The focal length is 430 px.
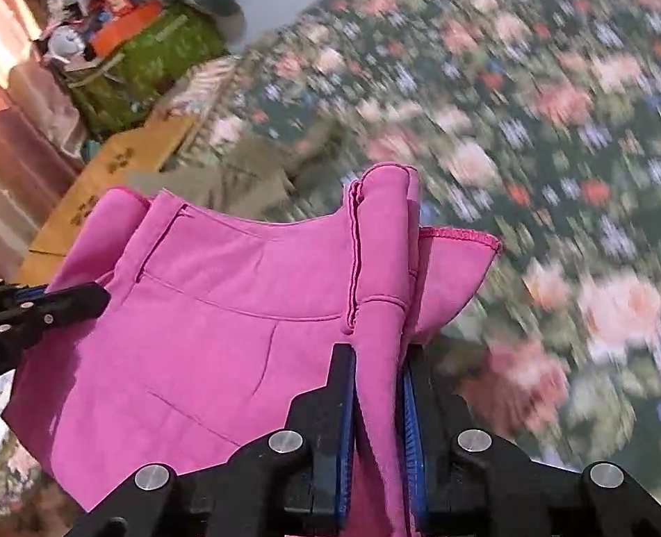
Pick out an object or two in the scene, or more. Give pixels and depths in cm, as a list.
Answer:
- folded pink pants (203, 342): 16.7 cm

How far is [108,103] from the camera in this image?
148.7 cm

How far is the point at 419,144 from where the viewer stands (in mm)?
343

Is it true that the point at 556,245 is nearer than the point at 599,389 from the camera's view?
No

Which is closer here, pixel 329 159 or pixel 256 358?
pixel 256 358

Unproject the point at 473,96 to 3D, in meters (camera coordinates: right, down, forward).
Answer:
(0.135, -0.166, 0.373)

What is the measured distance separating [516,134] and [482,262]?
253 mm

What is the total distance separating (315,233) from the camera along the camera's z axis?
0.179m

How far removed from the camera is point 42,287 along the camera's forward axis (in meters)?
0.210

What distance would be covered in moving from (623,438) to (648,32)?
15.78 inches

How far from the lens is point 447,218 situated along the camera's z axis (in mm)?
289

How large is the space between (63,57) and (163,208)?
176.8 centimetres

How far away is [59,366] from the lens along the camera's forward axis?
18.9 cm

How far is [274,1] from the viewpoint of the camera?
1.398 metres

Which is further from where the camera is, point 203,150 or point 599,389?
point 203,150

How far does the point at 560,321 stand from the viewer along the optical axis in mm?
228

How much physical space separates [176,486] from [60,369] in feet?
0.541

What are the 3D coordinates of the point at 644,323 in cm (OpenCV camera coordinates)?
(17.2, 3.2, 18.9)
